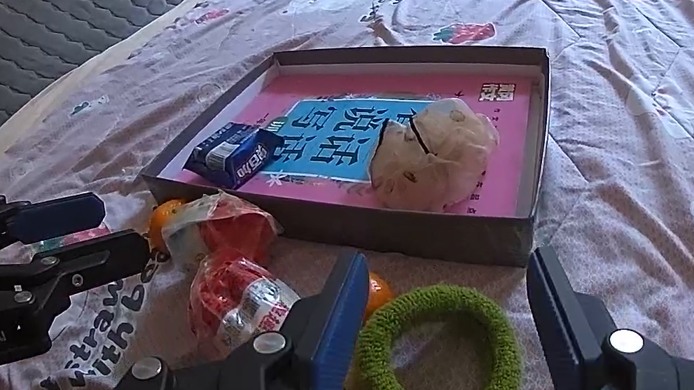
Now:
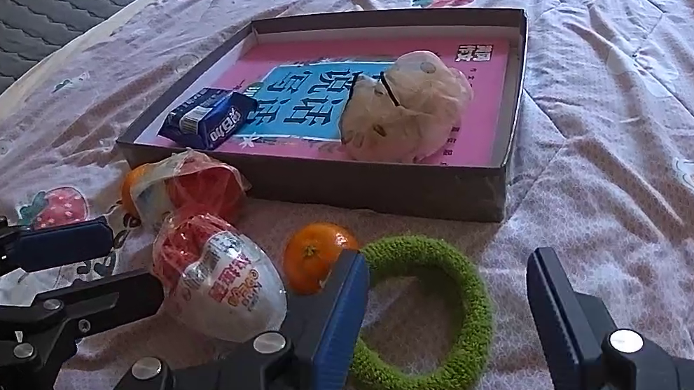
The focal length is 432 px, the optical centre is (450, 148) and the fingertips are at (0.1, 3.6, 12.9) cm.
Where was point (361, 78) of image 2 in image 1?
[389, 122]
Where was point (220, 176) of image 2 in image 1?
[255, 221]
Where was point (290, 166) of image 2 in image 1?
[321, 210]
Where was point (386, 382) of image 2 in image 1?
out of view
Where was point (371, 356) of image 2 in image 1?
out of view
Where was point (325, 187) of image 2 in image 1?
[355, 231]
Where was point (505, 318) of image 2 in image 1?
[532, 362]
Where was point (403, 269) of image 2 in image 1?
[436, 315]
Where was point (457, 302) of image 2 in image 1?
[487, 346]
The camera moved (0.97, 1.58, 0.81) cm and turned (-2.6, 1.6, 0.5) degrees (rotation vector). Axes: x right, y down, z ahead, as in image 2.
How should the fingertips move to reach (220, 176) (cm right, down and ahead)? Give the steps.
Same point in image 1: (255, 221)
Lens distortion: too large to triangulate
Estimated depth ≈ 20.2 cm
Right of the camera ≈ -12.0 cm
Down from the camera ≈ 1.4 cm
From the fingertips = (right, down, depth) - fingertips = (-12.0, 1.4, 20.2) - (0.1, 3.6, 12.9) = (-12.1, -2.2, 7.3) cm
Between the fingers? no
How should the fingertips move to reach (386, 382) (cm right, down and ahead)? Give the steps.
Same point in image 1: out of view, so can't triangulate
Estimated depth ≈ 14.0 cm
Right of the camera ≈ -2.3 cm
Down from the camera ≈ 8.5 cm
From the fingertips = (right, down, depth) - fingertips = (-2.3, 8.5, 14.0) - (0.1, 3.6, 12.9) = (-2.4, 4.9, 1.1) cm
Between the fingers? no
